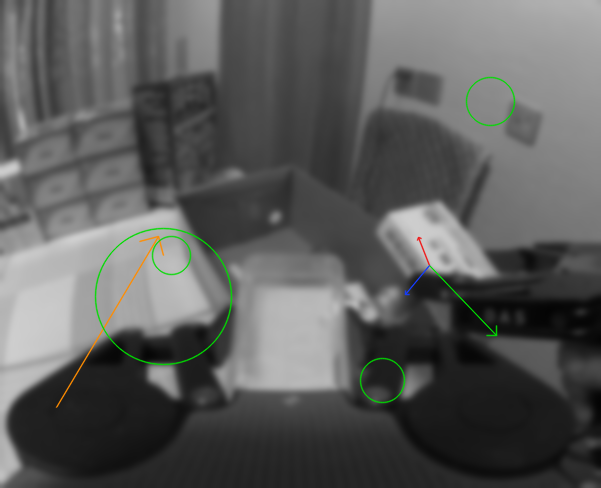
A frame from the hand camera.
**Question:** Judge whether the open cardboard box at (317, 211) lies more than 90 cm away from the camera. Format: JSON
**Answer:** {"estimate": false}

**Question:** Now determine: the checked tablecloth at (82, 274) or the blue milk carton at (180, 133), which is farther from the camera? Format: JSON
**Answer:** {"estimate": "blue milk carton"}

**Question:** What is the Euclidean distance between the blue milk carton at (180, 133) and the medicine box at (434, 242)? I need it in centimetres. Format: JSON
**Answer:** {"estimate_cm": 50.2}

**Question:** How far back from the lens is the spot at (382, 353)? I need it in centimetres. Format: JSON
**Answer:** {"estimate_cm": 7.9}

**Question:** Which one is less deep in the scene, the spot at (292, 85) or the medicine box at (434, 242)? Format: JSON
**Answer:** {"estimate": "medicine box at (434, 242)"}

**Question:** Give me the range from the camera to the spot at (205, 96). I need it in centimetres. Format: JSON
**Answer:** {"estimate_cm": 57.6}

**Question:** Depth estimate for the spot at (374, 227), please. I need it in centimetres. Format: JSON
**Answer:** {"estimate_cm": 36.2}

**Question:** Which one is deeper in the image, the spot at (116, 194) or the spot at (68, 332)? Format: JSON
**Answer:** {"estimate": "spot at (116, 194)"}

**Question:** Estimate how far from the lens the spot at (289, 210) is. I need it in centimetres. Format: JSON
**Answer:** {"estimate_cm": 52.9}

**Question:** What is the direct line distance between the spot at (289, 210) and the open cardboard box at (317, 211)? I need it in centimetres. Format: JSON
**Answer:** {"estimate_cm": 8.3}

